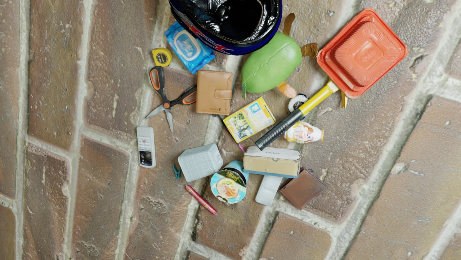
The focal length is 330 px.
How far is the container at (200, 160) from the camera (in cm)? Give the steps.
Edges: (181, 168), (220, 155)
True span ≈ 13.5 cm
Span in the image = sqrt((220 - 181)^2 + (168 - 155)^2) = 41 px
Distance = focal length * true span / span in the image = 330 * 13.5 / 41 = 108.7 cm
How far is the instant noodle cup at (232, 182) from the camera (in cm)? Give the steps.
Edges: (232, 161), (231, 204)
True span ≈ 13.4 cm
Span in the image = sqrt((232 - 231)^2 + (204 - 161)^2) = 43 px
Distance = focal length * true span / span in the image = 330 * 13.4 / 43 = 102.8 cm
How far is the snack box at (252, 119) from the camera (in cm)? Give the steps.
Edges: (229, 132), (269, 108)
True span ≈ 14.0 cm
Span in the image = sqrt((269 - 229)^2 + (132 - 108)^2) = 47 px
Distance = focal length * true span / span in the image = 330 * 14.0 / 47 = 98.3 cm
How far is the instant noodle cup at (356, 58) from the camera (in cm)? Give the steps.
Edges: (331, 80), (390, 27)
True span ≈ 19.6 cm
Span in the image = sqrt((390 - 331)^2 + (80 - 27)^2) = 79 px
Distance = focal length * true span / span in the image = 330 * 19.6 / 79 = 81.9 cm
